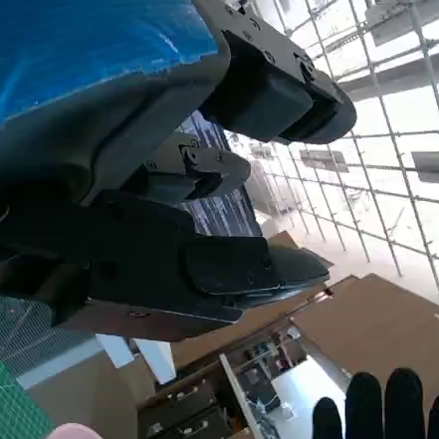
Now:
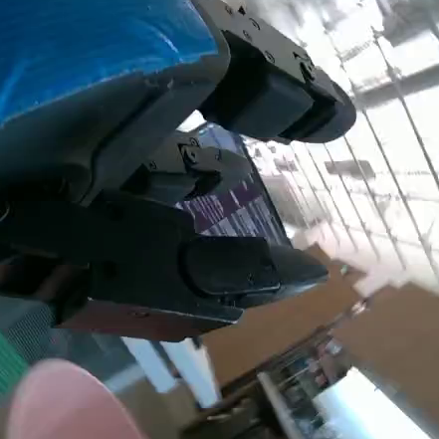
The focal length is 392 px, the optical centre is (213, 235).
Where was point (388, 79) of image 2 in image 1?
[367, 71]
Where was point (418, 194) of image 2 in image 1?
[387, 189]
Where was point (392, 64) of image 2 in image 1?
[372, 57]
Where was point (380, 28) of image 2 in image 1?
[363, 18]
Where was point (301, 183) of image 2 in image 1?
[275, 170]
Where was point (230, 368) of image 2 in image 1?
[192, 349]
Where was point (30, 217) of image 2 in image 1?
on the gripper
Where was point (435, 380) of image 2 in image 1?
[388, 368]
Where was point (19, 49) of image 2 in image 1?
on the gripper
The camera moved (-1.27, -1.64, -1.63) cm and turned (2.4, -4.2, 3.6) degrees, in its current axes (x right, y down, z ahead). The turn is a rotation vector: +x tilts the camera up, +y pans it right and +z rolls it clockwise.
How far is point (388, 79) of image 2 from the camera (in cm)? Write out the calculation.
Match in image 1: (367, 71)
Lens distortion: small
Without the rotation = (367, 71) rotated by (-2.4, 4.2, -3.6) degrees = (388, 75)
Parallax in y = 75 - 79 = -4 px, too small to triangulate
Estimated depth: about 310.6 cm
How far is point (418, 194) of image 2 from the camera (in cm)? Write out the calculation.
Match in image 1: (387, 189)
Lens distortion: small
Without the rotation = (387, 189) rotated by (-2.4, 4.2, -3.6) degrees = (419, 192)
Parallax in y = 192 - 194 = -2 px, too small to triangulate
Estimated depth: about 349.2 cm
